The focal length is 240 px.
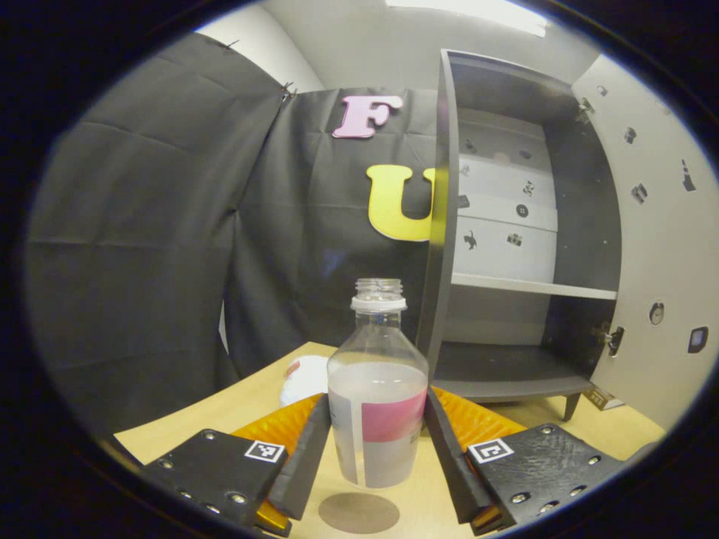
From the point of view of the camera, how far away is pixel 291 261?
0.936 m

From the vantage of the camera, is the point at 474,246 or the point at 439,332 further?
the point at 474,246

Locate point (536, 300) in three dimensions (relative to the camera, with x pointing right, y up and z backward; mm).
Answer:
(512, -102, -552)

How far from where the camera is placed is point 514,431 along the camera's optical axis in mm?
68

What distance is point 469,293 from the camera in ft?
1.951

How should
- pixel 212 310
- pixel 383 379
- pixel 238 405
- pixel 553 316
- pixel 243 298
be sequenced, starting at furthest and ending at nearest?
pixel 243 298
pixel 212 310
pixel 553 316
pixel 238 405
pixel 383 379

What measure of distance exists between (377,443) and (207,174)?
3.313ft

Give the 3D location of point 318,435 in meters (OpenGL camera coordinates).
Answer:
(-0.024, -0.098, -0.096)

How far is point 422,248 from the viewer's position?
81.7 centimetres

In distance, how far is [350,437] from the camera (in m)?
0.107

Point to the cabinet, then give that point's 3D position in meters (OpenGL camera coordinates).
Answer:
(499, 247), at (0.392, 0.073, -0.591)

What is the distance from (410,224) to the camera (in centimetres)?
81.7

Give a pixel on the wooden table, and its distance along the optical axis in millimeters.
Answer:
[237, 408], 404 millimeters

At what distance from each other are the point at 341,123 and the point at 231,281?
94.1cm

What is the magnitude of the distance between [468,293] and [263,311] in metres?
0.807

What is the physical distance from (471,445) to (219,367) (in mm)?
1143

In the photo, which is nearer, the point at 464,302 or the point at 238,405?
the point at 238,405

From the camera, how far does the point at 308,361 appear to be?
1.554 feet

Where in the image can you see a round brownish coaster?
(358, 512)

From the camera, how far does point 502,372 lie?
395mm
